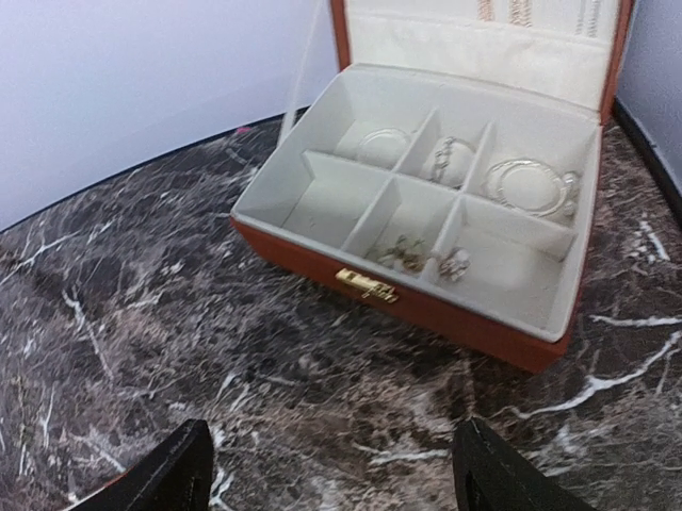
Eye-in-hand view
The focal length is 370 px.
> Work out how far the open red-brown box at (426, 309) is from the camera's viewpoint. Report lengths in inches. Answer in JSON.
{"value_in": 7.9}
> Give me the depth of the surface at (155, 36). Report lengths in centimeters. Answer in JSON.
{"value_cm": 30.9}
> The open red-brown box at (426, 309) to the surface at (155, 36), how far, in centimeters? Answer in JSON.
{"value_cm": 37.3}
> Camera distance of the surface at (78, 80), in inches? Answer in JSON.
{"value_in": 13.1}
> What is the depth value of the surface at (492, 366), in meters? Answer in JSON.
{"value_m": 0.213}
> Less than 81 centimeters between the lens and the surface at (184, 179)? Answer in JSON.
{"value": true}
